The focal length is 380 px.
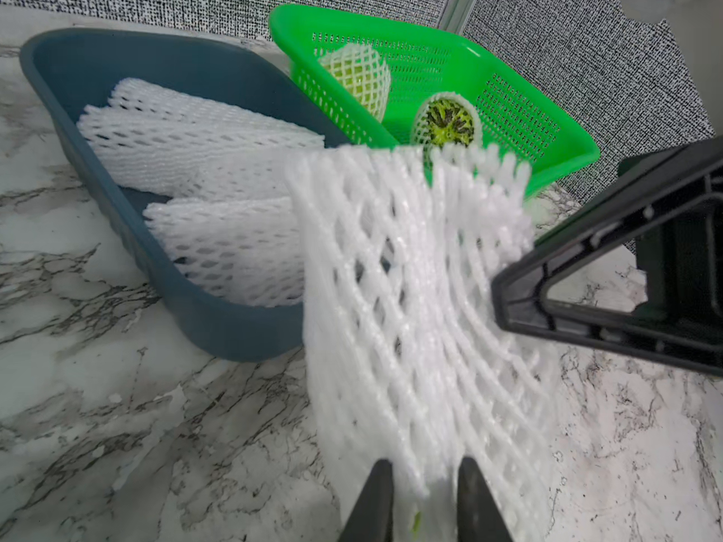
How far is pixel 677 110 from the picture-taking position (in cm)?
48.4

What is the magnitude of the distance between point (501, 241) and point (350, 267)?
0.132ft

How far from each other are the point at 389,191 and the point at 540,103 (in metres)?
0.501

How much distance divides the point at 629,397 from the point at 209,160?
0.390 meters

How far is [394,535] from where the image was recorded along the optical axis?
89mm

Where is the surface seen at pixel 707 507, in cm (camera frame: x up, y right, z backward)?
(-18.2, 28.2, -26.9)

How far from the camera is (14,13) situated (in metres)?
0.370

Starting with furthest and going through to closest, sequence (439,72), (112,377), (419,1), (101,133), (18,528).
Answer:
(419,1), (439,72), (101,133), (112,377), (18,528)

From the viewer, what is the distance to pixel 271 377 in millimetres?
232

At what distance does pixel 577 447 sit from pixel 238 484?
236mm

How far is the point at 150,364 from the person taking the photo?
0.218m

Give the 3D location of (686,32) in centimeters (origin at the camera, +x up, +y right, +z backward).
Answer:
(6.9, 10.0, -10.0)

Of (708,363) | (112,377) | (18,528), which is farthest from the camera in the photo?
(112,377)

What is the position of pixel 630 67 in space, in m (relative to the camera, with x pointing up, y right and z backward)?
(0.293, 0.414, -0.513)

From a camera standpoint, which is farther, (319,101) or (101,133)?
(319,101)

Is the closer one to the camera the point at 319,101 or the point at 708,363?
the point at 708,363

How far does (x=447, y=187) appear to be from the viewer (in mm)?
97

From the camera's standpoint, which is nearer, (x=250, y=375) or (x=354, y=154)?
(x=354, y=154)

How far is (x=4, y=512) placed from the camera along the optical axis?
169 mm

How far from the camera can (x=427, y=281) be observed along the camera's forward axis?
3.73 inches

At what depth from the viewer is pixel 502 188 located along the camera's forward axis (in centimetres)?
9.5

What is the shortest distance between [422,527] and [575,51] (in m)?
0.705

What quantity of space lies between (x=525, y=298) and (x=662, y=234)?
0.044 metres
